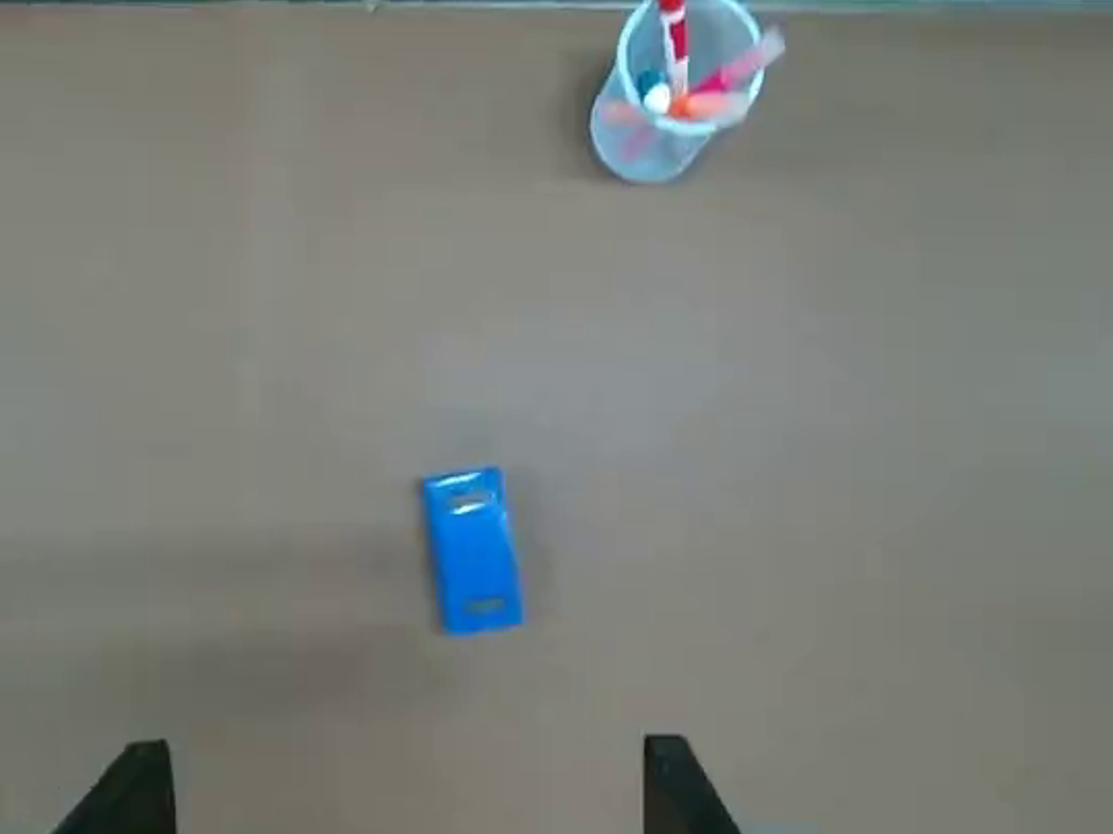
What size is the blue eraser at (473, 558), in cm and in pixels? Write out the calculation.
Real size: about 10.7 cm
Endpoints: (461, 472), (484, 629)
Size in the image = sqrt((484 - 461)^2 + (629 - 472)^2) = 159 px
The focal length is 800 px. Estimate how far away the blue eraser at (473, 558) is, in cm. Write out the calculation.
Depth = focal length * real size / size in the image = 800 * 10.7 / 159 = 53.8 cm
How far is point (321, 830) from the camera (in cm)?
57.0
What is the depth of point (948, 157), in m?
0.58
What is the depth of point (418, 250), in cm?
57.1
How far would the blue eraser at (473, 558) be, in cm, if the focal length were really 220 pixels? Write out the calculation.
Depth = focal length * real size / size in the image = 220 * 10.7 / 159 = 14.8 cm
